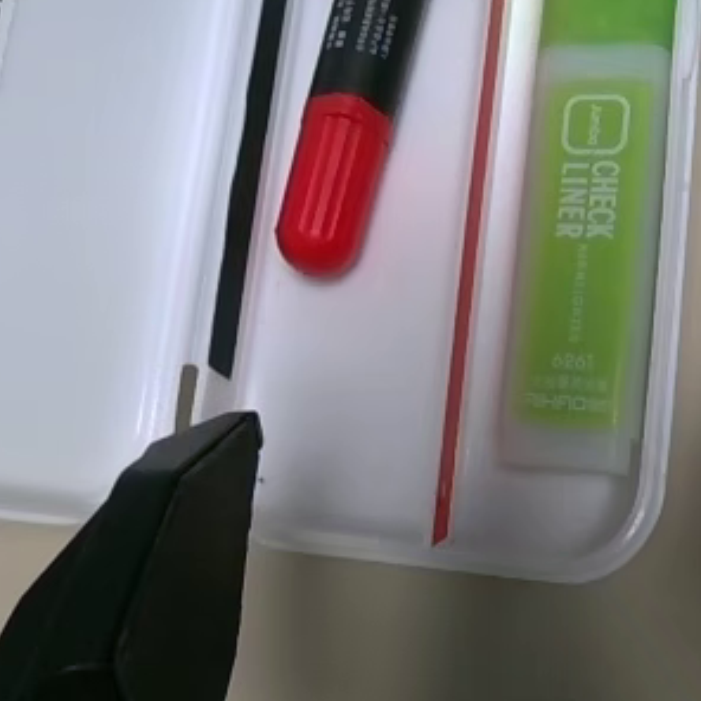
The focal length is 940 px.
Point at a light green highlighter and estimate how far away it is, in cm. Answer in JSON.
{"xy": [583, 306], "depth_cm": 16.1}
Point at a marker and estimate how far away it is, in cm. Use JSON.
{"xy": [342, 176], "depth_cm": 17.6}
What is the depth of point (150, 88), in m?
0.18
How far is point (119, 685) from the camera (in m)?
0.08
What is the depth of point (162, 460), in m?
0.10
